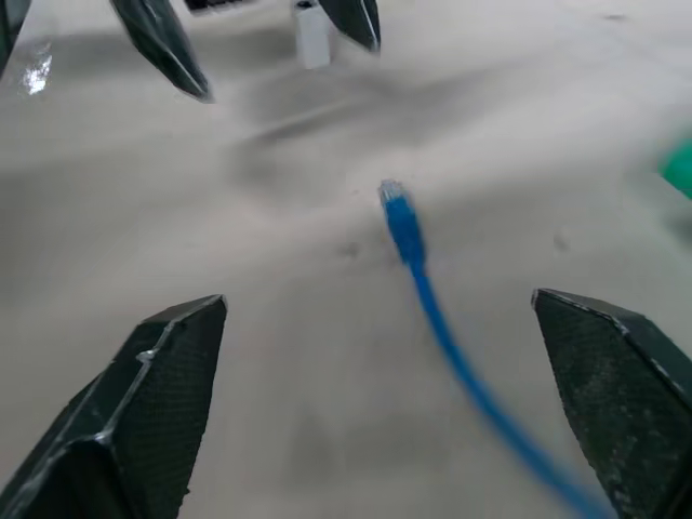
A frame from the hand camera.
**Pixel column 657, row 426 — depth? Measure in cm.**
Approximately 6.2 centimeters

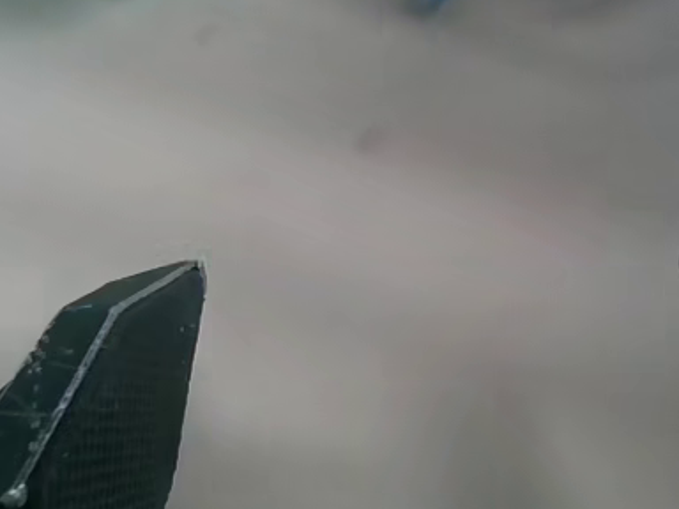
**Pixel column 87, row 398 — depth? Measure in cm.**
Approximately 6.7 centimeters

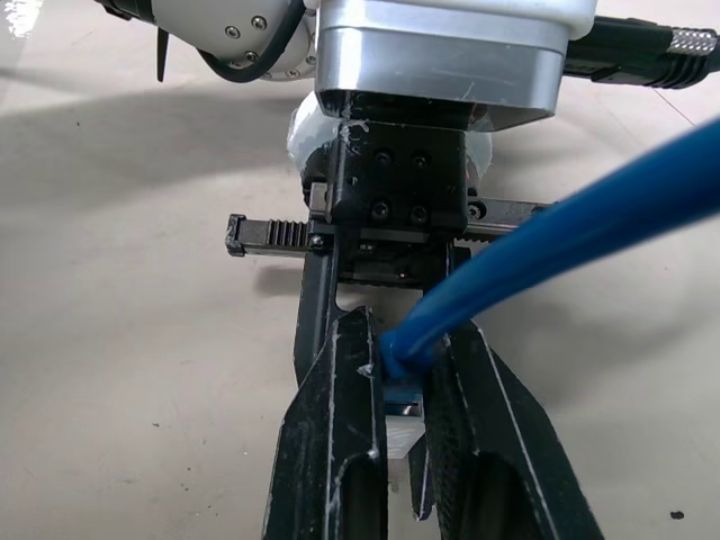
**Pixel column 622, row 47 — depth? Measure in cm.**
Approximately 10.7 centimeters

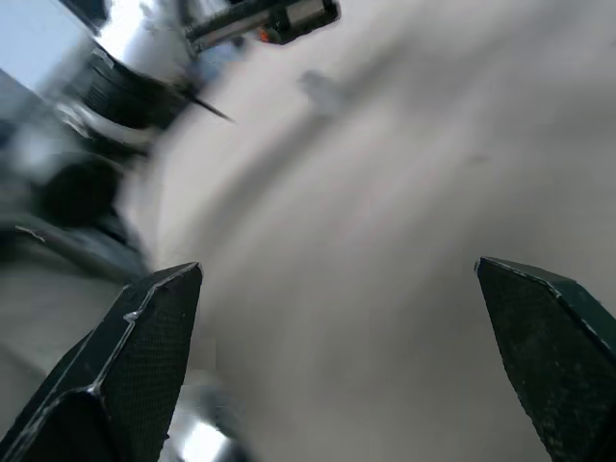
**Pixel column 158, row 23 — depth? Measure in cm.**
Approximately 24.0 centimeters

